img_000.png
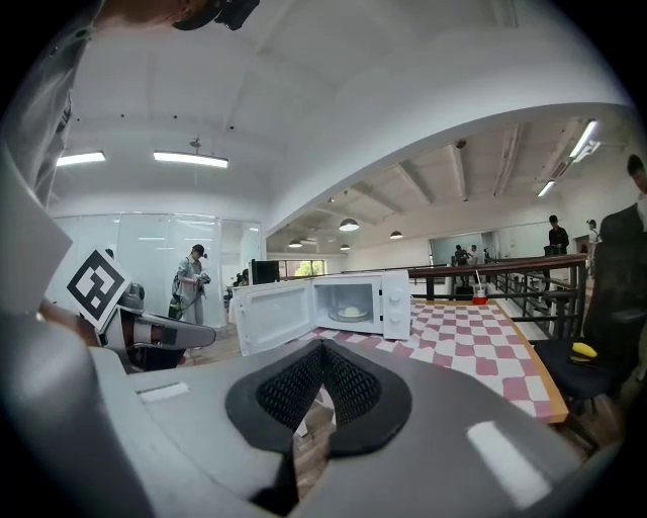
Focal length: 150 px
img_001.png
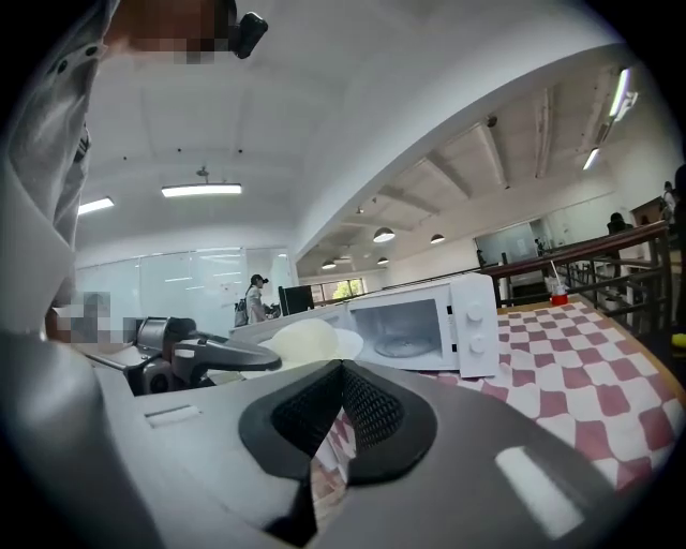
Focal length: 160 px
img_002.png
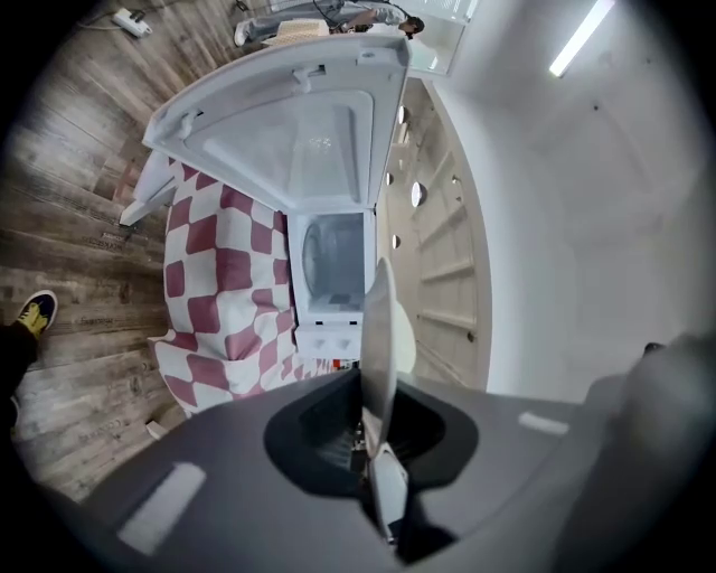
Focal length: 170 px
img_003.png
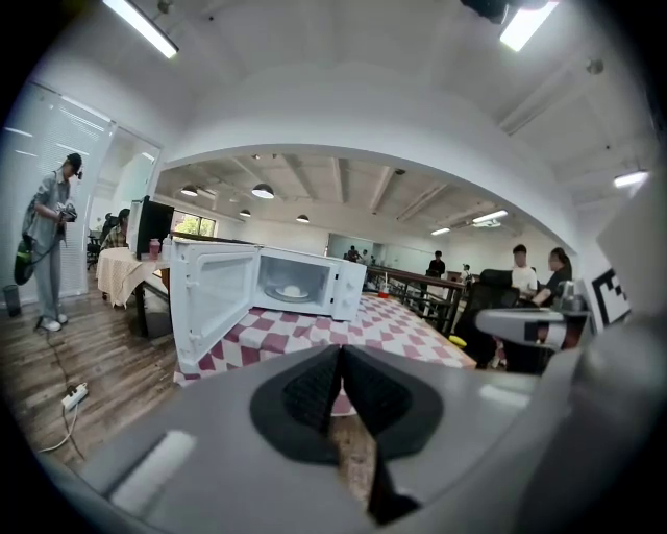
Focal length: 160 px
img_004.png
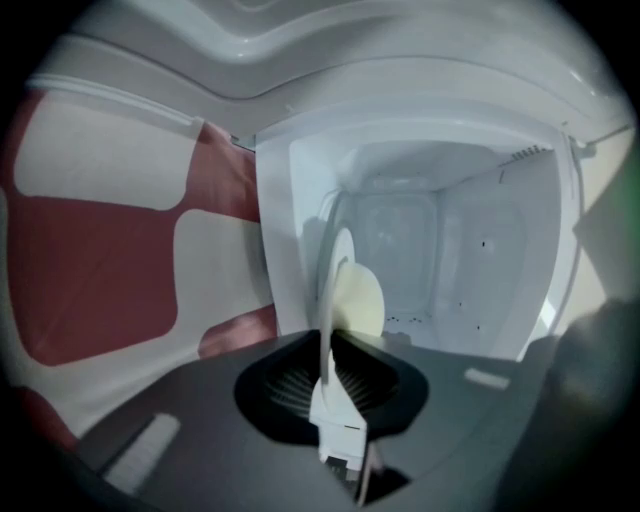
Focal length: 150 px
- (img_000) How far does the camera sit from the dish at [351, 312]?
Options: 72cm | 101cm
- 72cm
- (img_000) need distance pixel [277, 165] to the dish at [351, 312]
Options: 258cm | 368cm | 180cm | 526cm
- 368cm
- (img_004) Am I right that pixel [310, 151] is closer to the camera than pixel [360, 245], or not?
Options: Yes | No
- Yes
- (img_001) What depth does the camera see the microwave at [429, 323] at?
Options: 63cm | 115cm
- 63cm
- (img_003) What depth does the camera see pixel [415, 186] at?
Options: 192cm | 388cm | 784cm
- 388cm
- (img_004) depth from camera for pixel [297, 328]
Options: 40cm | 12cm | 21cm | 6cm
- 12cm
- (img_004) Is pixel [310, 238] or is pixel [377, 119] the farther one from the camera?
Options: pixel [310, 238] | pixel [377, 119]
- pixel [310, 238]
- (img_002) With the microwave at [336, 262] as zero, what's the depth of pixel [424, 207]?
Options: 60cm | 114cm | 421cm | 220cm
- 421cm
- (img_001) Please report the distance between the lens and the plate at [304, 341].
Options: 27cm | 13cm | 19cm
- 19cm
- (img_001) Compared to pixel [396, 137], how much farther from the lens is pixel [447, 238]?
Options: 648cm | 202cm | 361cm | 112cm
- 361cm
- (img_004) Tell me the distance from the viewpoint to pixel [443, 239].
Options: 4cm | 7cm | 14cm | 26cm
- 26cm
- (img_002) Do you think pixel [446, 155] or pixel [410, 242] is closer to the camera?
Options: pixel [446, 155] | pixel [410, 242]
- pixel [446, 155]
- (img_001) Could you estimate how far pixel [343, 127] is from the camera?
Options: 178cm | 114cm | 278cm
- 178cm
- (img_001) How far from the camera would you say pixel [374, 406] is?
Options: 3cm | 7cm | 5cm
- 7cm
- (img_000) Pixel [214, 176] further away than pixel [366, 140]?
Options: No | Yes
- Yes
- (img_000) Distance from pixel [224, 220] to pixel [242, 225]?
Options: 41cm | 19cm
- 41cm
